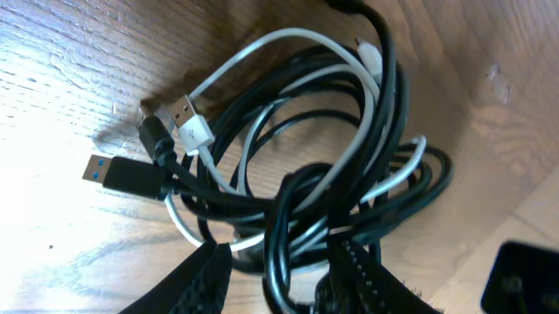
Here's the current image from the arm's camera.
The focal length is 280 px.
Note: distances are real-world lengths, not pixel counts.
[INFO] range the spot at (531,138) to the spot at (160,62): 533 mm
[INFO] camera range to the spot at (235,133): 158 mm
[INFO] the spot at (410,229) distance from lens: 399 mm
[INFO] the spot at (531,138) depth: 431 mm
